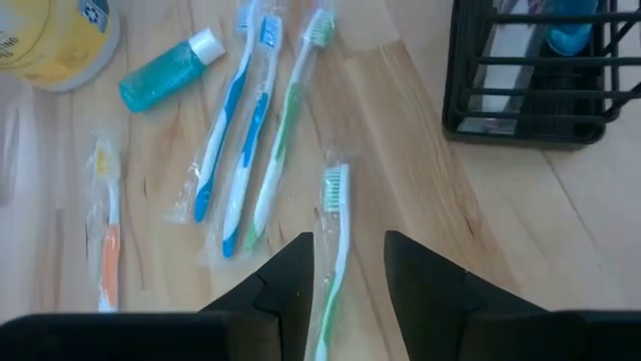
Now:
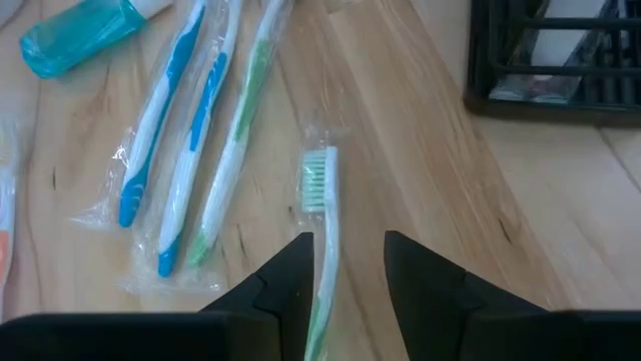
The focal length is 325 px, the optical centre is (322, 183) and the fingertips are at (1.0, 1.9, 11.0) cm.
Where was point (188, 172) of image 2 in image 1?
[242, 183]
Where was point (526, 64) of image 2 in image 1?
[478, 111]
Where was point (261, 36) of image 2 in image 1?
[294, 80]
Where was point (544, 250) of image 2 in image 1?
[497, 240]
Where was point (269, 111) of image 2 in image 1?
[300, 137]
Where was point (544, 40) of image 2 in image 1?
[487, 98]
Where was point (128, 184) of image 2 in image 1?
[200, 191]
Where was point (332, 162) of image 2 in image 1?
[345, 176]
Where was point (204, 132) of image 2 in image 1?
[253, 154]
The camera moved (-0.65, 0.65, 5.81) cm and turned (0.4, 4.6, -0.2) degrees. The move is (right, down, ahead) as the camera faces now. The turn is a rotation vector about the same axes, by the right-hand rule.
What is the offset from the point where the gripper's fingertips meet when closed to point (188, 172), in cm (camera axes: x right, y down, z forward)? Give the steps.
In image 1: (242, 183)
Lens distortion: small
Corrected for the turn = (242, 183) rotated by (-0.4, -4.6, 0.2) degrees = (214, 185)
Parallax in x = 214 - 188 = 26 px
Pixels from centre = 214 - 322 = -108 px
Depth = (focal length * move right - pixels from centre * move ahead) / parallax = (325 * (-0.65) - (-108) * 5.81) / 26 = (-211.25 - (-627.48)) / 26 = 416.23 / 26 = 16.0 cm
Right of the camera = (x - centre x) * depth / focal length = (188 - 322) * 16.0 / 325 = -6.6 cm
Down from the camera = (y - centre y) * depth / focal length = (172 - 183) * 16.0 / 325 = -0.5 cm
Offset = (right, down, depth) - fingertips = (-6.6, -0.5, 16.0) - (1.0, 1.9, 11.0) = (-7.6, -2.4, 5.0) cm
Between the fingers? no
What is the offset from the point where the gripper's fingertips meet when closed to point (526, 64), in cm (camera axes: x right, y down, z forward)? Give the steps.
In image 1: (478, 111)
Lens distortion: small
Corrected for the turn = (478, 111) rotated by (-0.4, -4.6, 0.2) degrees = (447, 116)
Parallax in x = 447 - 526 = -79 px
Pixels from centre = 447 - 322 = 125 px
Depth = (focal length * move right - pixels from centre * move ahead) / parallax = (325 * (-0.65) - 125 * 5.81) / (-79) = (-211.25 - 726.25) / (-79) = -937.5 / (-79) = 11.9 cm
Right of the camera = (x - centre x) * depth / focal length = (526 - 322) * 11.9 / 325 = 7.5 cm
Down from the camera = (y - centre y) * depth / focal length = (64 - 183) * 11.9 / 325 = -4.4 cm
Offset = (right, down, depth) - fingertips = (7.5, -4.4, 11.9) - (1.0, 1.9, 11.0) = (6.5, -6.3, 0.9) cm
Between the fingers? no
